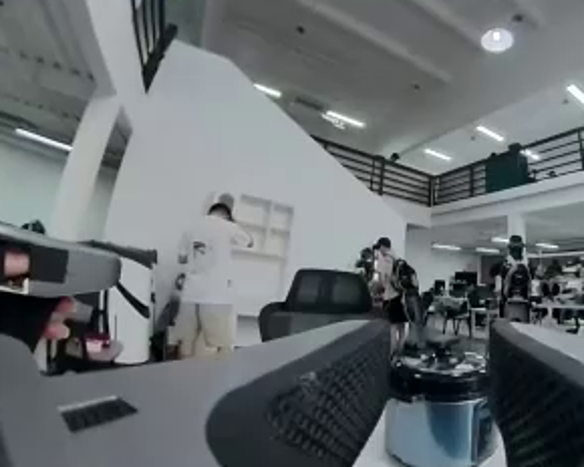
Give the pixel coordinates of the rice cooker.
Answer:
(438, 413)

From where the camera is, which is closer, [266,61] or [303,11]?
[303,11]

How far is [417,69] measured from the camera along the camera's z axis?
242.57 inches

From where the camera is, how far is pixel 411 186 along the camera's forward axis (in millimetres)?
6763

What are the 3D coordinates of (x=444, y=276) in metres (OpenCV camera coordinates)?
(3.288, 1.101, 6.367)

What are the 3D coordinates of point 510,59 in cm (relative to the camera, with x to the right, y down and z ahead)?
(436.5, -373.8, 459.0)

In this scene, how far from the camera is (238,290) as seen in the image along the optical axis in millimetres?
4160

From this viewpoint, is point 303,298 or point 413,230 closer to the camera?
point 303,298

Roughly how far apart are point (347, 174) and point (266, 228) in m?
1.547

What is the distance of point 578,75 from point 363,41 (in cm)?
480.0

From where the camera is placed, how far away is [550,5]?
321.8cm

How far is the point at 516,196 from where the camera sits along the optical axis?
4408mm

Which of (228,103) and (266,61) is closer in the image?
(228,103)

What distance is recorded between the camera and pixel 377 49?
19.665ft

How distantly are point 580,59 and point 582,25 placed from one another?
73.8 cm

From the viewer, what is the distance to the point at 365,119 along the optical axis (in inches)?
317.90

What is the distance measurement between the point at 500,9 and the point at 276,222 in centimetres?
576.2

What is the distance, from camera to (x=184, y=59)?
4.212 metres
